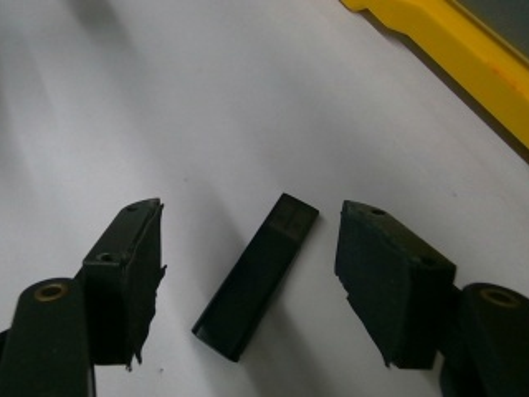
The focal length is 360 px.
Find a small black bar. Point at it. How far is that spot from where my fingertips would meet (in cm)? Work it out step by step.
Where the fingertips would meet: at (242, 219), depth: about 11.2 cm
Small black bar: at (230, 318), depth: about 12.0 cm
Ahead = object depth - fingertip depth = 12.0 - 11.2 = 0.8 cm
Right of the fingertips: about -0.3 cm
Down from the fingertips: about 3.4 cm
Straight-line distance = sqrt(ahead^2 + right^2 + down^2) = sqrt(0.8^2 + (-0.3)^2 + 3.4^2) = 3.5 cm
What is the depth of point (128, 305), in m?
0.070
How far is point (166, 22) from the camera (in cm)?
19.4
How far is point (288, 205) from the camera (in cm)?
13.5
